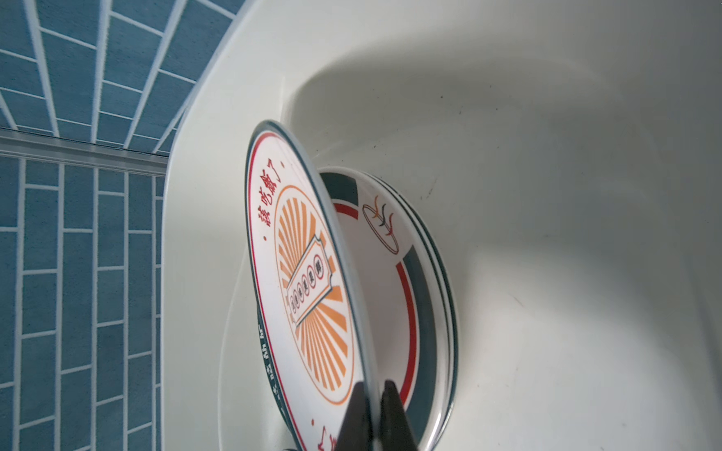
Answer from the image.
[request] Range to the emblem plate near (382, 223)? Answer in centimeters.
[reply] The emblem plate near (382, 223) sits about 14.2 cm away.
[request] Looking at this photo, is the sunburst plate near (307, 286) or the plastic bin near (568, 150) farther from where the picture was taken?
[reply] The sunburst plate, it's more distant.
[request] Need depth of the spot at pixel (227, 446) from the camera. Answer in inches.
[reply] Its depth is about 10.0 in.
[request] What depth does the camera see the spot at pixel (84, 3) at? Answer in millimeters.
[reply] Depth: 232 mm.
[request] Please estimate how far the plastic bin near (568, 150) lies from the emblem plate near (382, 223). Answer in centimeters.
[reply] Around 8.4 cm.
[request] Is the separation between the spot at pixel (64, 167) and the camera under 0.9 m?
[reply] Yes.
